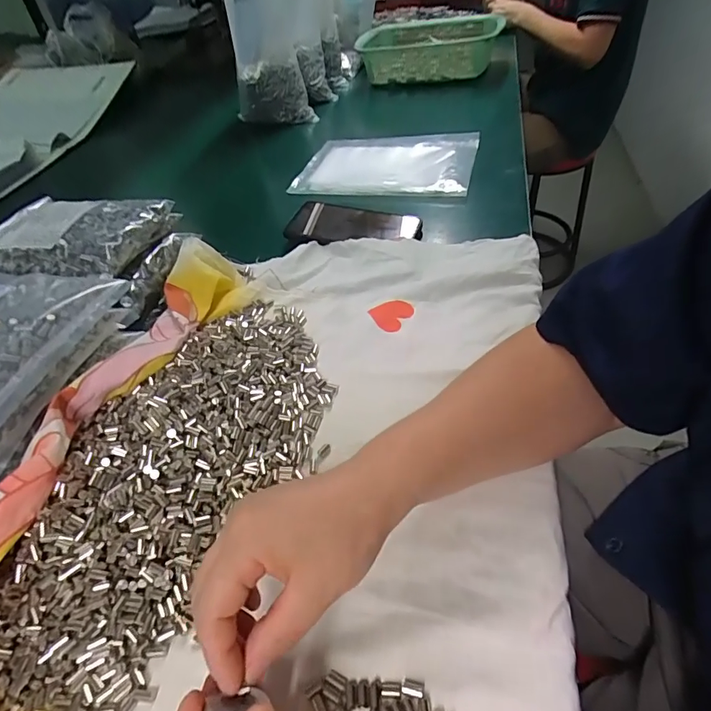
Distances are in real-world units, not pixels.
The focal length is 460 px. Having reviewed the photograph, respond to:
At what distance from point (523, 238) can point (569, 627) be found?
0.400 m

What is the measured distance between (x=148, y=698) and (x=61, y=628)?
0.072 meters

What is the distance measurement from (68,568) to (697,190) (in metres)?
1.847

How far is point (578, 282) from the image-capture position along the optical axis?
12.09 inches

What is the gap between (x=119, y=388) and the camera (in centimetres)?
38.4

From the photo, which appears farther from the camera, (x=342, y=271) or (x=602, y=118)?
(x=602, y=118)

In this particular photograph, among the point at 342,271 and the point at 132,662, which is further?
the point at 342,271

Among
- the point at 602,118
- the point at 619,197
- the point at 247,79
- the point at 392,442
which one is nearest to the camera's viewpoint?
the point at 392,442

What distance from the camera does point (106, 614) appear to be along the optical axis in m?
0.284

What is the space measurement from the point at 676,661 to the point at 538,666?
189mm

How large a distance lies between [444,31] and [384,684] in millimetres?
1180

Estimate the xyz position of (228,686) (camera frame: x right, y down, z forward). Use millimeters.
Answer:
(-57, 148, 205)

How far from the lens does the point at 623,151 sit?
50.49 inches

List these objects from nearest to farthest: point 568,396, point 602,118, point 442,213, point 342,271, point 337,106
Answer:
point 568,396
point 342,271
point 442,213
point 337,106
point 602,118

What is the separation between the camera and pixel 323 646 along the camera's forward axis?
0.266 meters

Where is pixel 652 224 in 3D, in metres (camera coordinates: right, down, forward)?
(0.987, -0.435, 1.522)

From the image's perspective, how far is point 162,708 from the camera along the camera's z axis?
0.836 ft

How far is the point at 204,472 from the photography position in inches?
13.24

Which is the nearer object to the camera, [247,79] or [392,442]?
[392,442]

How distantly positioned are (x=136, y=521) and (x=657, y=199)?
1.710m

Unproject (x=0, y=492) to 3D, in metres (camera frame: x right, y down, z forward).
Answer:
(-0.237, 0.091, 0.306)

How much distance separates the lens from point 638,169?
135.5 centimetres

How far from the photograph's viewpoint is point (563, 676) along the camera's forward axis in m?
0.245
